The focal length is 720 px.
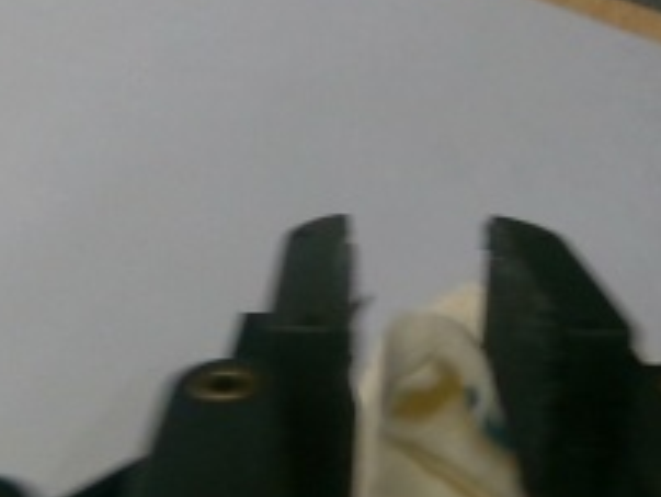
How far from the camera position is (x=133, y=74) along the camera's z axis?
205 millimetres

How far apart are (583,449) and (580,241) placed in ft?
0.299

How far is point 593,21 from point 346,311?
0.526ft

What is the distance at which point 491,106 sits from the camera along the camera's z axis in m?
0.190

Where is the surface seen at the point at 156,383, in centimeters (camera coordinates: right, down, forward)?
(-3.6, 2.9, 15.1)

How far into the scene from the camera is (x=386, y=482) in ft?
0.385

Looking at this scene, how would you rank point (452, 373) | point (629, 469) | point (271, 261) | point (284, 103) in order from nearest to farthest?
point (629, 469) → point (452, 373) → point (271, 261) → point (284, 103)

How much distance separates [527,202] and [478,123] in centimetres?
2.8

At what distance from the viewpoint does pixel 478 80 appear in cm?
19.6

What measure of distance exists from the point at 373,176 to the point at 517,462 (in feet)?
0.327

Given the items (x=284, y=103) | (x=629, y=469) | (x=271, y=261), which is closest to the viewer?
(x=629, y=469)

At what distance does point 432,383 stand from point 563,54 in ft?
0.383

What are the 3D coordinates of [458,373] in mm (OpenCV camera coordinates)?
(24, 23, 130)

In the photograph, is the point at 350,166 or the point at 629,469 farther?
the point at 350,166

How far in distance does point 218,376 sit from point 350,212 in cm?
9.8

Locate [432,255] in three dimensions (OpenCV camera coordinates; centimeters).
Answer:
(2.4, 0.2, 16.5)

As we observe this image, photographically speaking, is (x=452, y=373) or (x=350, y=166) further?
(x=350, y=166)

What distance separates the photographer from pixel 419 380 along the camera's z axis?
5.09 inches

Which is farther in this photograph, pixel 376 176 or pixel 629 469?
pixel 376 176

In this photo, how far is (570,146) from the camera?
0.596 feet

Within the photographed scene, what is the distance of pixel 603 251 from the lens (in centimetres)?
16.3

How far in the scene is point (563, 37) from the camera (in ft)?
0.670

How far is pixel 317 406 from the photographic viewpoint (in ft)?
0.273
